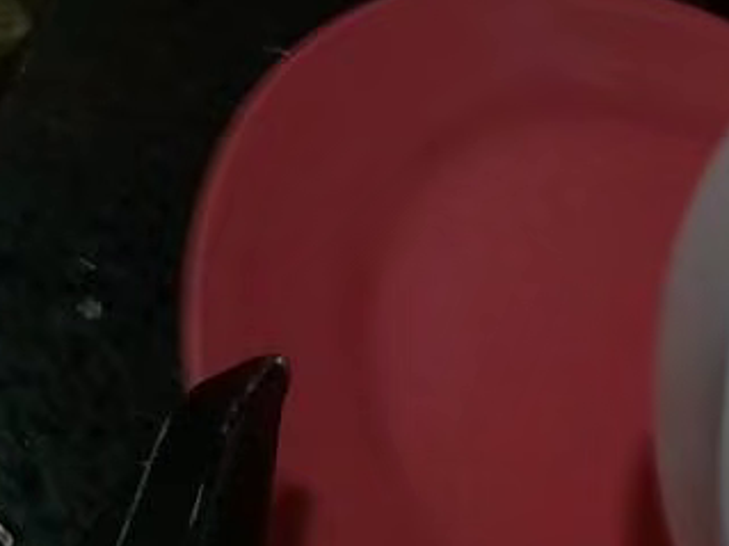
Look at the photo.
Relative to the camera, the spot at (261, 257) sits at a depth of 0.18 metres.
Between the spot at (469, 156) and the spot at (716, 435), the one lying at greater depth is the spot at (469, 156).
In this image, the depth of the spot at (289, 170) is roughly 0.19 metres.
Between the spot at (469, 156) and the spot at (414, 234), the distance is 0.03 metres.
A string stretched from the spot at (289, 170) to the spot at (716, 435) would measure 0.12 metres.
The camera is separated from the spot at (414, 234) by 0.21 metres.
